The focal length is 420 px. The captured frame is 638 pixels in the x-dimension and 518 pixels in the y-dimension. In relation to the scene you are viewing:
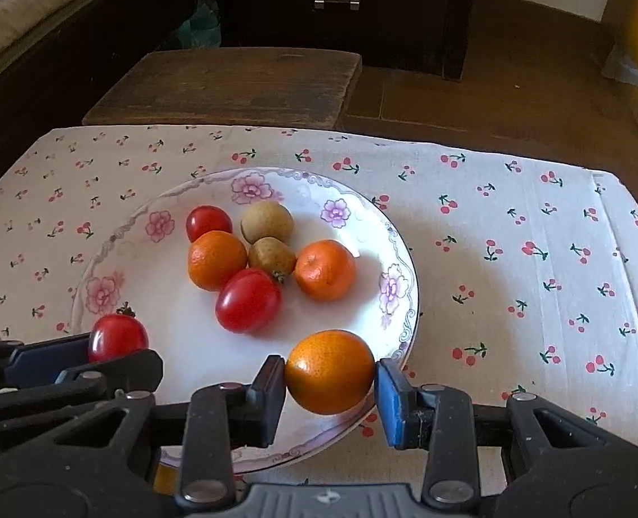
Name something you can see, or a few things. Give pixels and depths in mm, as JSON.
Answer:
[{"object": "plate", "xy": [396, 239], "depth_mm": 222}]

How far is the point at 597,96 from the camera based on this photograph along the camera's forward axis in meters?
0.846

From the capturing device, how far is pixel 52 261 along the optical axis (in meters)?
0.268

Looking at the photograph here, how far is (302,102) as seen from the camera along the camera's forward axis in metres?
0.368

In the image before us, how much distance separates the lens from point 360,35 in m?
0.805

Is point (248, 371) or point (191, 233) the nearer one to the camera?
point (248, 371)

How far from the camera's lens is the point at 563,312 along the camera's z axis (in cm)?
22.1

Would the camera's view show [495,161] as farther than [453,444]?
Yes

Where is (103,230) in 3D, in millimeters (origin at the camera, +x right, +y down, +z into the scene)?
(-162, -23, 287)

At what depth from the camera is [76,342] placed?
16.2cm

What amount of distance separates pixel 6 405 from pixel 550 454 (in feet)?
0.429

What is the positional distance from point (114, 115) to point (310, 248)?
0.296m

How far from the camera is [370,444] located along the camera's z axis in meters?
0.187

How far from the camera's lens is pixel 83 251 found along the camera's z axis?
10.79 inches

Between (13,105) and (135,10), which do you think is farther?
(135,10)

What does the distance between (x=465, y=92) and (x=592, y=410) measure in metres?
0.799

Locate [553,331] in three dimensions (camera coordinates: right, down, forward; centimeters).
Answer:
(13.6, 4.1, 21.4)

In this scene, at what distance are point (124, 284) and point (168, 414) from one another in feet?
0.563
